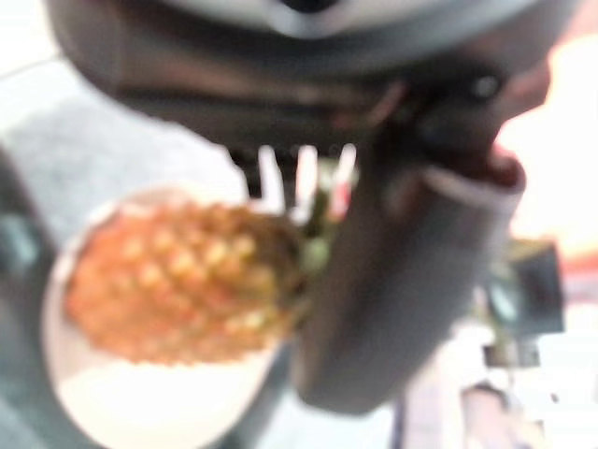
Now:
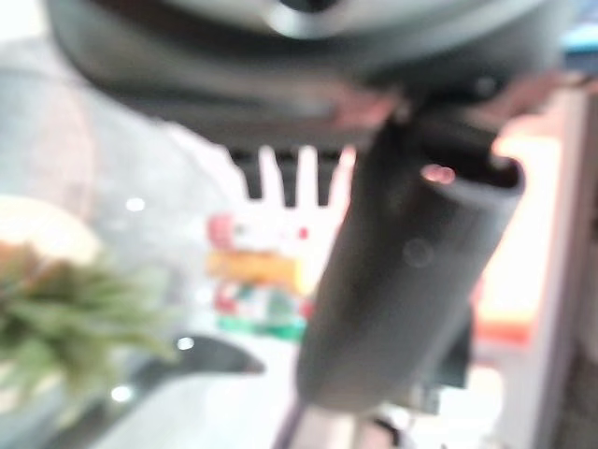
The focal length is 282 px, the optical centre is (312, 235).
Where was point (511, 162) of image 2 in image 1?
on the gripper
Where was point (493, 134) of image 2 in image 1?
on the gripper
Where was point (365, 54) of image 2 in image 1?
on the gripper
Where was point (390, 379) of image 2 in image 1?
on the gripper
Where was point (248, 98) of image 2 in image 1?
on the gripper
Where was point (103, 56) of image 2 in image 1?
on the gripper
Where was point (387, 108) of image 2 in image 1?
on the gripper
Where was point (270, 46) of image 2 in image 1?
on the gripper
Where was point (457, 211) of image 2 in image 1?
on the gripper
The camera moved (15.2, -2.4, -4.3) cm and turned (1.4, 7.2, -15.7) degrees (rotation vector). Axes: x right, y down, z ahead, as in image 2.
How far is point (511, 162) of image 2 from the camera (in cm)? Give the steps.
Same point in image 1: it moves with the camera, so can't triangulate
Depth ≈ 5.7 cm
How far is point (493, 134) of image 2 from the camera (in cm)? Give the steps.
Same point in image 1: it moves with the camera, so can't triangulate
Depth ≈ 5.5 cm
